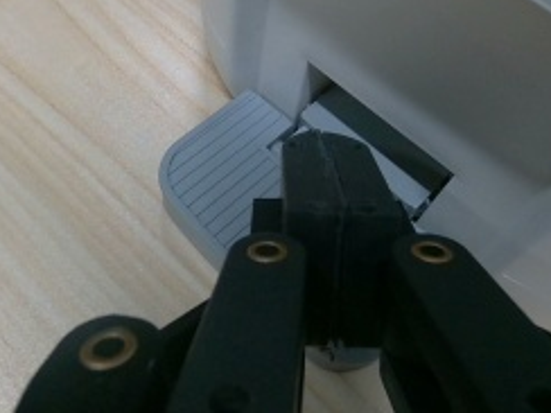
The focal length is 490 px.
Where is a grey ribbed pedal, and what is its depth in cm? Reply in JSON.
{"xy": [220, 172], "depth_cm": 11.3}
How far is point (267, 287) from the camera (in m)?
0.063
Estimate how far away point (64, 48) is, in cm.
14.6
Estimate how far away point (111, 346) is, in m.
0.058
